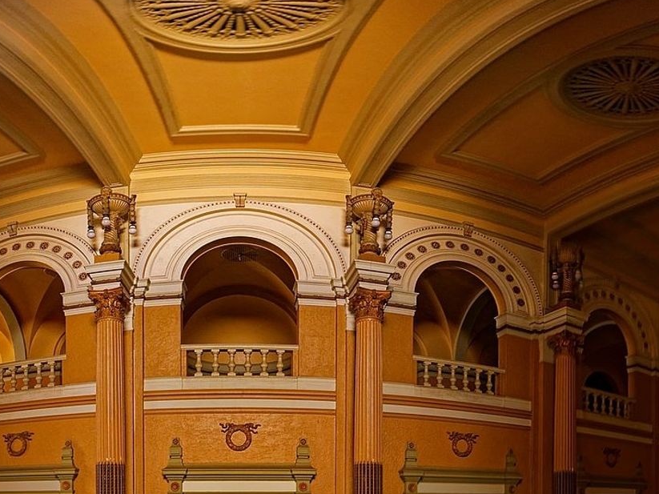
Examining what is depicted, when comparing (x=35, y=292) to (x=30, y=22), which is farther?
(x=35, y=292)

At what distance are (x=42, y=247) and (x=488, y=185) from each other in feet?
20.7

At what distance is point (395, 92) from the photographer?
10748mm

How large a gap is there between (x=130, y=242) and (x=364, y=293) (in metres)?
3.09

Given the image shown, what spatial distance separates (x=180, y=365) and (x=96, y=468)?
166 centimetres

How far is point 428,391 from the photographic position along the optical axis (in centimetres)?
1301

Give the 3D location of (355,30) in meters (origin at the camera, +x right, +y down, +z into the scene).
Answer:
(0.24, -2.15, 9.66)

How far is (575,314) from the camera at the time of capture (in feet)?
48.1

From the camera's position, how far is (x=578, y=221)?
14462 millimetres

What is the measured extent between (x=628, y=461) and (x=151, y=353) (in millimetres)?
9087

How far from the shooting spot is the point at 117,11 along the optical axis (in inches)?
357

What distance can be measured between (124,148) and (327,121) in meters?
2.54

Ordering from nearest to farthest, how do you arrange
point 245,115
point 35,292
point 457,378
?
point 245,115, point 457,378, point 35,292

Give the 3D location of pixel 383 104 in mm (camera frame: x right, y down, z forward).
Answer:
(590, -1613, 11073)

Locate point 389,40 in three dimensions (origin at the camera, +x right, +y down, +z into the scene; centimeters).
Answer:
(59, -209, 992)

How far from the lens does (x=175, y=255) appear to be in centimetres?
1248

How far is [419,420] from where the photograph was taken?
42.3ft

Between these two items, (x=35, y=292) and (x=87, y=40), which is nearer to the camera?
(x=87, y=40)

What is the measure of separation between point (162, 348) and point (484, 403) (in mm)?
4645

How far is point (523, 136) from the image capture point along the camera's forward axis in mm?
12510

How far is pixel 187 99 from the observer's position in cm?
1120

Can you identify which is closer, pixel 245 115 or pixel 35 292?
pixel 245 115

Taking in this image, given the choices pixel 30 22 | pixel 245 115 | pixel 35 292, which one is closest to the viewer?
pixel 30 22
